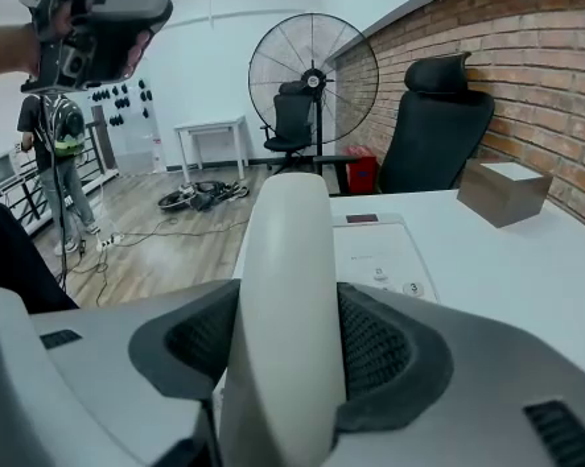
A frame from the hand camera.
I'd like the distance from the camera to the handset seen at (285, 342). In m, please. Roughly 0.085 meters.
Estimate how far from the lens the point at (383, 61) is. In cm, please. Roughly 99.5 centimeters.
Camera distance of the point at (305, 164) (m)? Roughly 2.696 meters.
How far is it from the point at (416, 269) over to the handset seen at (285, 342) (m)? Roughly 0.170 meters.
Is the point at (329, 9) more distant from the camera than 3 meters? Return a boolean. False
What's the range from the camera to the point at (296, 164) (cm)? Roughly 266.7 centimeters.
